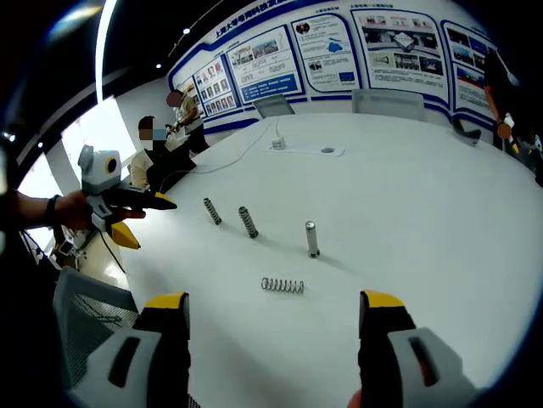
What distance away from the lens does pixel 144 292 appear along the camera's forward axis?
244mm

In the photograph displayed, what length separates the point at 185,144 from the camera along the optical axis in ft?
2.007

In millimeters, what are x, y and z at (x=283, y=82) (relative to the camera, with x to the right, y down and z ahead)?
(119, -1737, 1964)

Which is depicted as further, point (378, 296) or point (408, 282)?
point (408, 282)

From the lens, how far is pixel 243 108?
265.2 centimetres

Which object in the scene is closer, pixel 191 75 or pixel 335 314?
pixel 335 314

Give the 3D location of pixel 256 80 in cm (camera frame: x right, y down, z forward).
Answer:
(-27.3, -193.8, 214.2)

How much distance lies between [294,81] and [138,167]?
205.7 centimetres

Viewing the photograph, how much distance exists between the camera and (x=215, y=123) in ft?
10.775

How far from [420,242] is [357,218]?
113 millimetres

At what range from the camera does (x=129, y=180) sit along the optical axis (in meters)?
1.510

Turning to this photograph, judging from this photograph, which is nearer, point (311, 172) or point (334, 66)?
point (311, 172)

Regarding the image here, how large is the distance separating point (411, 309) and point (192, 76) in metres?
4.315

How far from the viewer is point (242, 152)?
0.657 metres

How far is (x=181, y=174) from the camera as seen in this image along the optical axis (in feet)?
2.130

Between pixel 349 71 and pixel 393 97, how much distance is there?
1242mm

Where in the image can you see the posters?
(327,42)

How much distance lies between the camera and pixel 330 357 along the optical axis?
130 mm
